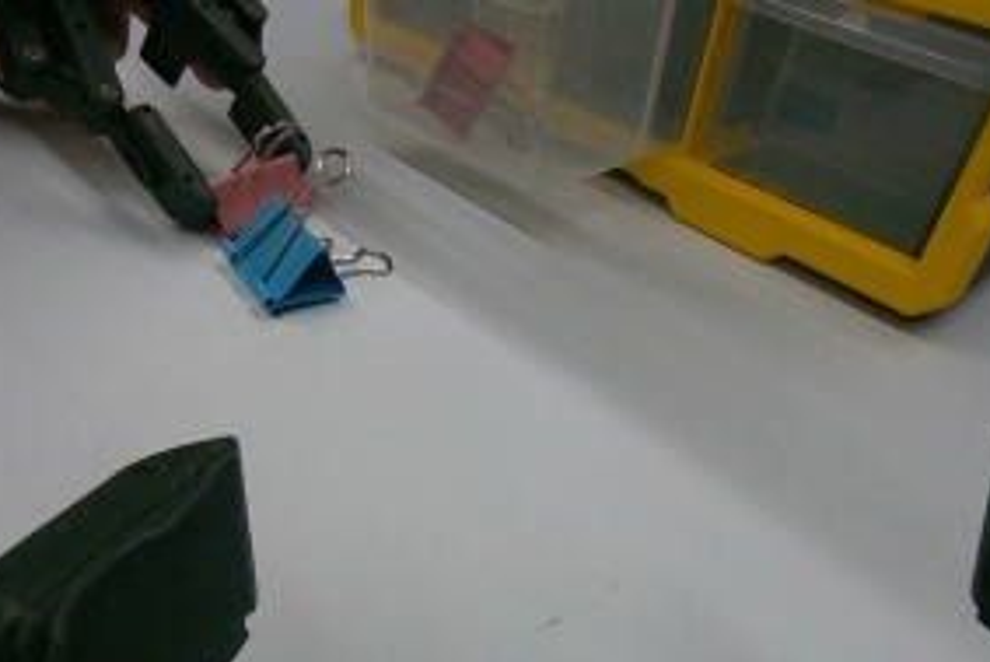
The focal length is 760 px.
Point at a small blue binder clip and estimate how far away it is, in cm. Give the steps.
Pixel: (278, 253)
Endpoints: (253, 287), (318, 238)
Size in the image = sqrt((318 - 253)^2 + (287 - 238)^2) = 81 px
True size ≈ 2.8 cm
Distance from the camera = focal length * true size / size in the image = 760 * 2.8 / 81 = 26.3 cm
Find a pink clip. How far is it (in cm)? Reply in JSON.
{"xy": [474, 61], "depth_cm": 29.5}
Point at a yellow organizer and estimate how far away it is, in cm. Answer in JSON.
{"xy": [862, 106], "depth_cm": 29.2}
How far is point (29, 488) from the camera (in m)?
0.178
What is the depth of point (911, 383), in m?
0.278
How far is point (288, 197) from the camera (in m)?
0.299
